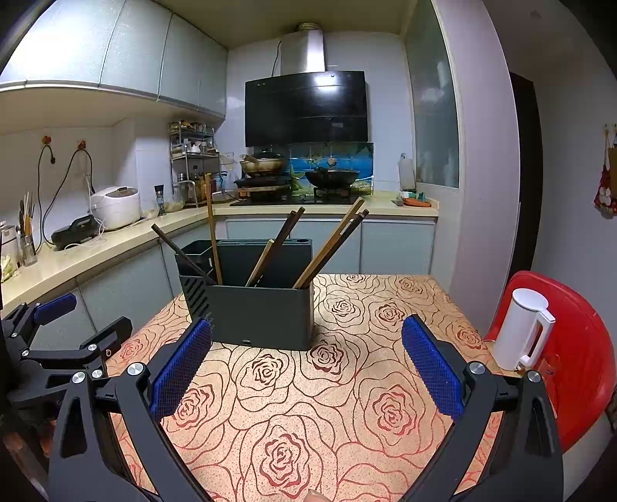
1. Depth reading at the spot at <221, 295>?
33.4 cm
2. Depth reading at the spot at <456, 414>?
5.1 cm
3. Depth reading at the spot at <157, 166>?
119.3 cm
